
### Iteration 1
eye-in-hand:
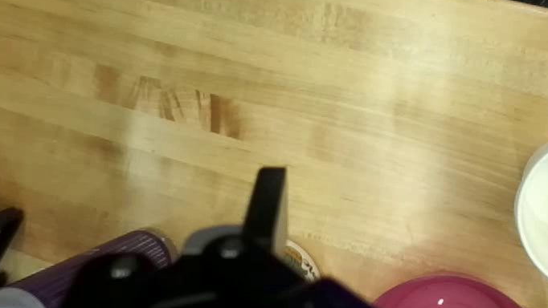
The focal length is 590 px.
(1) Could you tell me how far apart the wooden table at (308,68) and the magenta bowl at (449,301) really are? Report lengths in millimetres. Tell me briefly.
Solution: About 181 millimeters apart.
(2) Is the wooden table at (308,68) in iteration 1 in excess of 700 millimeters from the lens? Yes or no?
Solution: no

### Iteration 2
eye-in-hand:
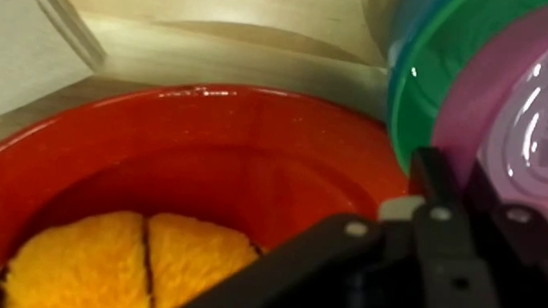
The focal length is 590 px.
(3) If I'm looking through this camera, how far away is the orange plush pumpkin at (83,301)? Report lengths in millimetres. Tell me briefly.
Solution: Approximately 211 millimeters.

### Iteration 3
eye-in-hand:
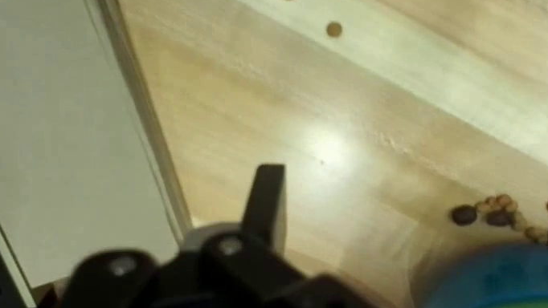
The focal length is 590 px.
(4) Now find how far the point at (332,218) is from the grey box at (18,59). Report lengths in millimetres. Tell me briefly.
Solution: Approximately 146 millimeters.
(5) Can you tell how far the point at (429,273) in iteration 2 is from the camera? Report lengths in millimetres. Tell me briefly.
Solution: Close to 97 millimeters.
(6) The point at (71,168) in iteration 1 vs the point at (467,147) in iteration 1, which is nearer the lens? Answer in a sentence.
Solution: It looks like the point at (467,147) in iteration 1 is nearer.
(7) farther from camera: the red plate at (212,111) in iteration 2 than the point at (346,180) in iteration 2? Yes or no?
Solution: no
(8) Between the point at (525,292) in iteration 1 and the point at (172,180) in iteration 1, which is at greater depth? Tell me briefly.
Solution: the point at (172,180) in iteration 1
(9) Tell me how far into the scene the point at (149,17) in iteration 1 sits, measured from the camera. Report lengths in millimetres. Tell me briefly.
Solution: Approximately 445 millimeters.
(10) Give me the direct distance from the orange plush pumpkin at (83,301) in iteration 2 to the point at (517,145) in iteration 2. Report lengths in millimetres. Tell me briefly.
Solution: Approximately 152 millimeters.
